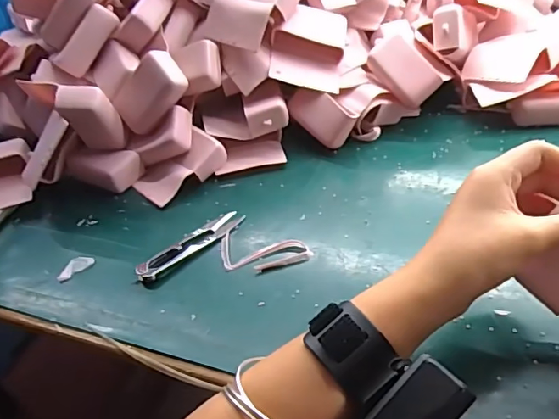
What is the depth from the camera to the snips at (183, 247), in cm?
43.7
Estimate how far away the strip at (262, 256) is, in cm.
42.1
